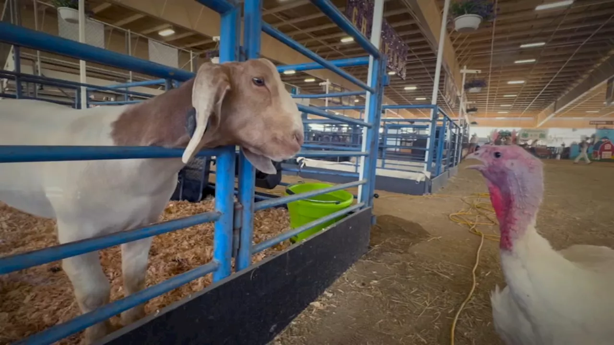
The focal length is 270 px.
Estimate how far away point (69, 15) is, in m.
3.811
